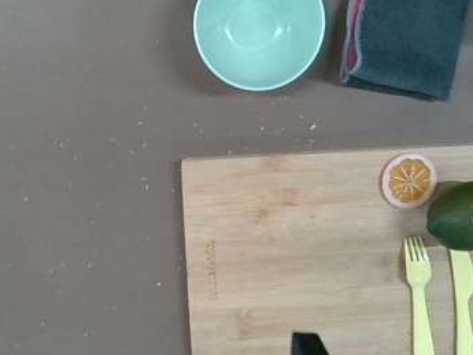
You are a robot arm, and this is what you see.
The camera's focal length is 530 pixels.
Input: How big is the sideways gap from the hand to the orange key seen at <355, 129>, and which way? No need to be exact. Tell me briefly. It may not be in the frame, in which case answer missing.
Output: missing
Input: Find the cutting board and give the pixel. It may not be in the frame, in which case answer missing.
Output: <307, 246>
